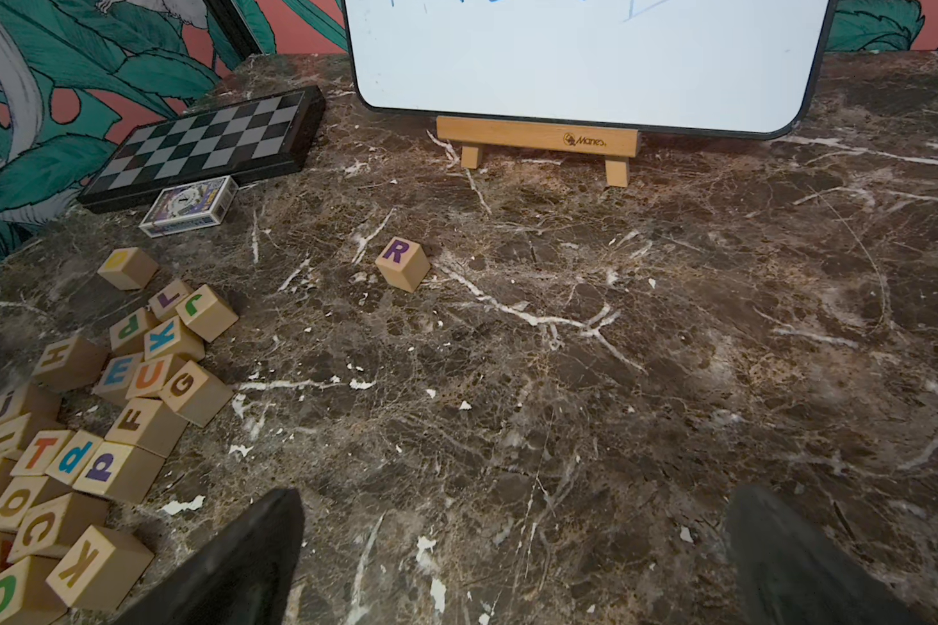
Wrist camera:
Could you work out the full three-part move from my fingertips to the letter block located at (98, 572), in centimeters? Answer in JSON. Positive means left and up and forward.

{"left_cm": 24.0, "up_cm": -17.5, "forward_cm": 8.3}

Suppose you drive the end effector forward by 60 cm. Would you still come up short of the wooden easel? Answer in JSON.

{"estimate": false}

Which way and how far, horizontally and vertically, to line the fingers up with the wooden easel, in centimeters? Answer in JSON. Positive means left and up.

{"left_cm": -8.2, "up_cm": 0.9}

